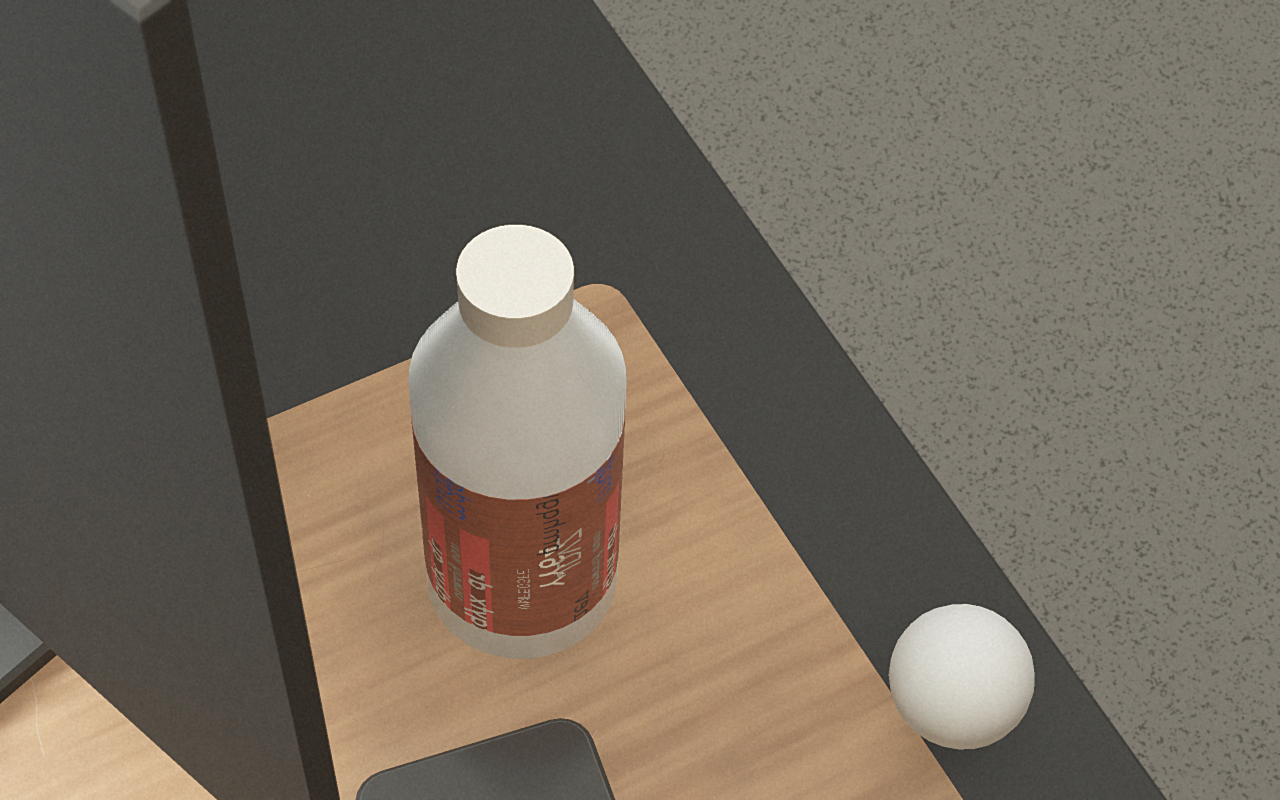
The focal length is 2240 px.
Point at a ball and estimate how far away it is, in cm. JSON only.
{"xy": [961, 676], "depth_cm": 64.2}
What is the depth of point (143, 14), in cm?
29.7
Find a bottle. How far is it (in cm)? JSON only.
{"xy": [519, 450], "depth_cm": 59.3}
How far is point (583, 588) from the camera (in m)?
0.663
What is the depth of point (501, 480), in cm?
60.1
